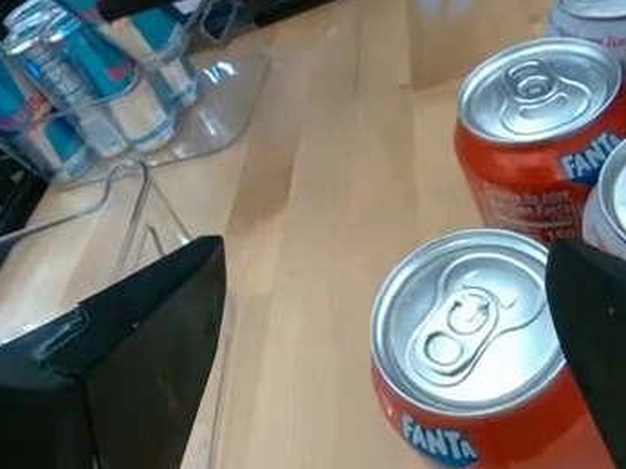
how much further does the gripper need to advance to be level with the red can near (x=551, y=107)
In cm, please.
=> The red can near (x=551, y=107) is 9.1 centimetres ahead.
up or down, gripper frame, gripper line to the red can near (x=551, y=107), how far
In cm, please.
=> Move 0.7 centimetres up.
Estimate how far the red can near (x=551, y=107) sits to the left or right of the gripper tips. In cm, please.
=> My estimate is 6.7 centimetres to the right.
